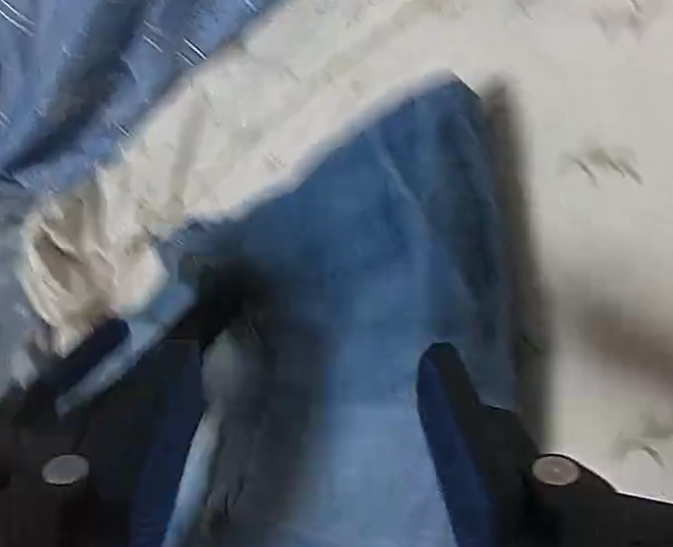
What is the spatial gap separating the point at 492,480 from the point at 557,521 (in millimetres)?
13

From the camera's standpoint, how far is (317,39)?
1.094ft

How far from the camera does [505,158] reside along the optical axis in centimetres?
19.3

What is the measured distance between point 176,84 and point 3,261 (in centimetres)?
37.6

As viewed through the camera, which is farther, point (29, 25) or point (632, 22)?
point (29, 25)

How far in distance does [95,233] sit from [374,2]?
1.264ft

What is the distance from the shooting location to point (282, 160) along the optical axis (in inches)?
13.36

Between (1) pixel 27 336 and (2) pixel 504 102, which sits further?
(1) pixel 27 336

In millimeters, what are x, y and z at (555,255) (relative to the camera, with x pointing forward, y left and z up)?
(168, -64, 4)

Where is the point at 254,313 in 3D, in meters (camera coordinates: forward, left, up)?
(0.250, 0.034, -0.017)

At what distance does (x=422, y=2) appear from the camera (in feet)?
0.845

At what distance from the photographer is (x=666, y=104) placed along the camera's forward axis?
0.464 feet

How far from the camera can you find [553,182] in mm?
175

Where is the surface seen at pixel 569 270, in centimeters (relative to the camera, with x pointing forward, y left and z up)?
(16.3, -6.6, 0.0)

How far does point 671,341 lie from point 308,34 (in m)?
0.288

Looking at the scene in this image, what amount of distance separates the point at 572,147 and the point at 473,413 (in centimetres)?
10.5

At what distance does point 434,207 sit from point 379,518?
3.73 inches

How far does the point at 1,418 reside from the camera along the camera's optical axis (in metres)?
0.162

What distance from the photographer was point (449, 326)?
0.166 m

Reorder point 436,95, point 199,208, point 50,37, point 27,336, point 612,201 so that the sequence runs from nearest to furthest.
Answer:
1. point 612,201
2. point 436,95
3. point 199,208
4. point 50,37
5. point 27,336

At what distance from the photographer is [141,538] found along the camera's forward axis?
76mm

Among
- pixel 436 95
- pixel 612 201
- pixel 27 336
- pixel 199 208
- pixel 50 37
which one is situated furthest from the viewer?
pixel 27 336
